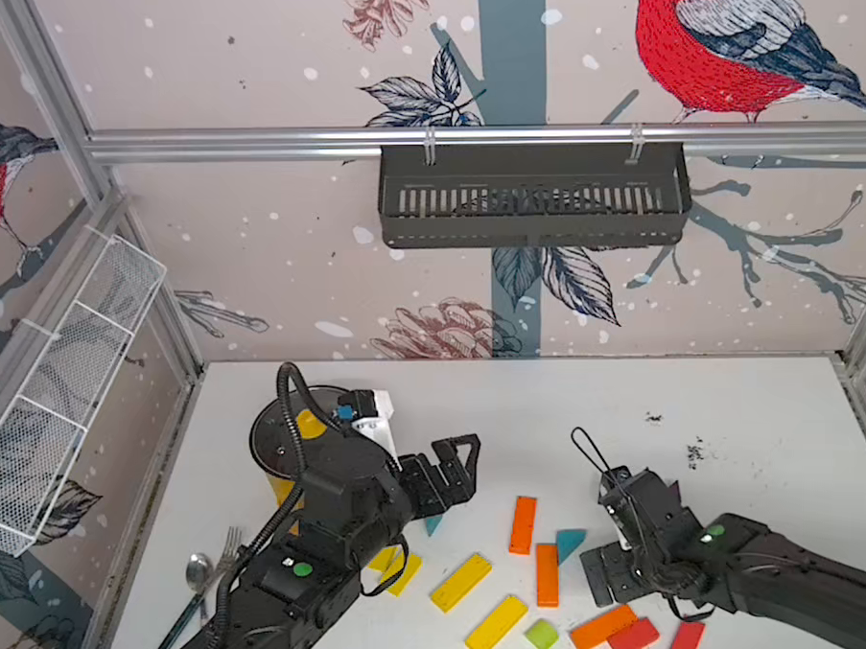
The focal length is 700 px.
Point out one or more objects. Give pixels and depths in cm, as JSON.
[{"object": "yellow block", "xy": [509, 610], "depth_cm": 93.4}]
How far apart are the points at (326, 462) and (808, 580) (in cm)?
40.6
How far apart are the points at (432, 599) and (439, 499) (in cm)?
30.2
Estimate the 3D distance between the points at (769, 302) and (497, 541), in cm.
63.1
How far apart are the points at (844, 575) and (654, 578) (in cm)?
20.2
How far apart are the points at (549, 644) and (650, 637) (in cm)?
13.2
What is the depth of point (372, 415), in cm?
69.6
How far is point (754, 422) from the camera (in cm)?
114.3
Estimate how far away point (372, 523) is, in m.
0.619
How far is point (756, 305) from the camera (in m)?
1.198
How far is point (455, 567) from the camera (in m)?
0.975
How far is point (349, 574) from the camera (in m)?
0.604
